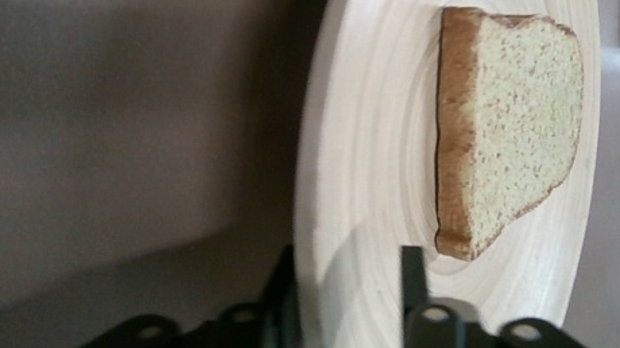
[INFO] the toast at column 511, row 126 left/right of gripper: Right.
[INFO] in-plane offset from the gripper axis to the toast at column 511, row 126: Right: 0.073 m / up: 0.040 m.
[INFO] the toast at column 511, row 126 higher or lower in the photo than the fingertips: Higher.
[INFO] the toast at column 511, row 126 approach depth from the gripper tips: 0.103 m.
